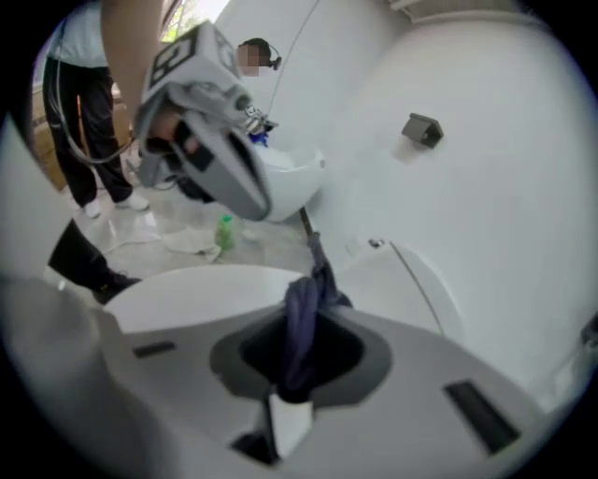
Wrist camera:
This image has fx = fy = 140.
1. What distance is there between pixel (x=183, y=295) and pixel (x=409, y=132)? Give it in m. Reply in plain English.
Around 0.995 m, point to point.
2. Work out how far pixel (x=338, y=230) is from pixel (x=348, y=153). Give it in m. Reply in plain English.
Best guess: 0.635 m.
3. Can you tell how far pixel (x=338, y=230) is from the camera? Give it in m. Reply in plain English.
It's 0.945 m away.
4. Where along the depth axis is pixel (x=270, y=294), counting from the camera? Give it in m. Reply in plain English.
It's roughly 0.250 m from the lens.
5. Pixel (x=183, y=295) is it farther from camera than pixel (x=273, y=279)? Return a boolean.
false
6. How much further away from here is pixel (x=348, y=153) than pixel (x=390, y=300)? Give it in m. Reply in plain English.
That's about 0.717 m.
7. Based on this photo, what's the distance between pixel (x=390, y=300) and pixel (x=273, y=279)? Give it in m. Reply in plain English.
Close to 0.275 m.
